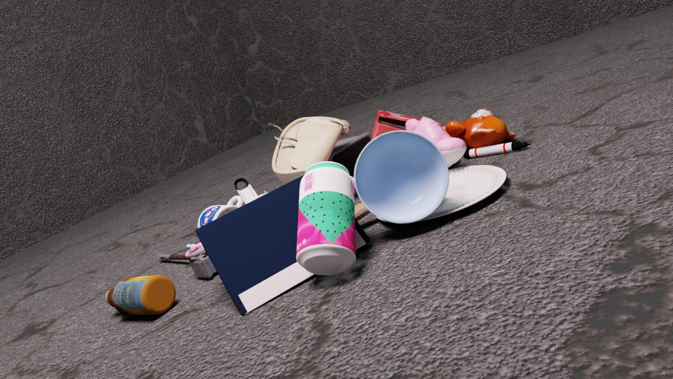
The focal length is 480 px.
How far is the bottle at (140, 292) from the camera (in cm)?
88.1
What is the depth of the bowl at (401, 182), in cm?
79.9
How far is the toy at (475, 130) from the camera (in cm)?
109.0
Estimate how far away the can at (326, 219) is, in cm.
75.1
